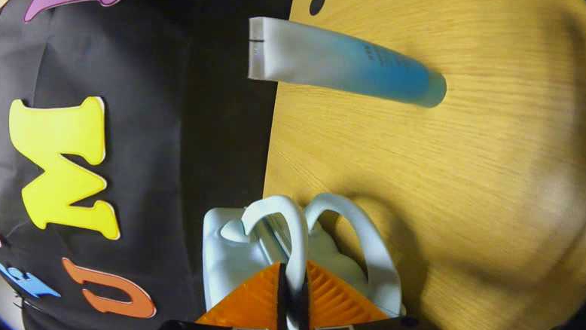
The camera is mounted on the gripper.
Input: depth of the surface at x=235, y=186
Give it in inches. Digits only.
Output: 18.1
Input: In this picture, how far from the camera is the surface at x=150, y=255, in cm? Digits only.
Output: 44.0
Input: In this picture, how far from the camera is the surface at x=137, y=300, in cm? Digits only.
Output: 46.8
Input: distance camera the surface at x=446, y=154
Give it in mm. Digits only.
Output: 132
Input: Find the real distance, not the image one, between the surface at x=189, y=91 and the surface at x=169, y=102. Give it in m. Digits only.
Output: 0.041
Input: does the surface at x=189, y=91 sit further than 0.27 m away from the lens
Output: Yes.
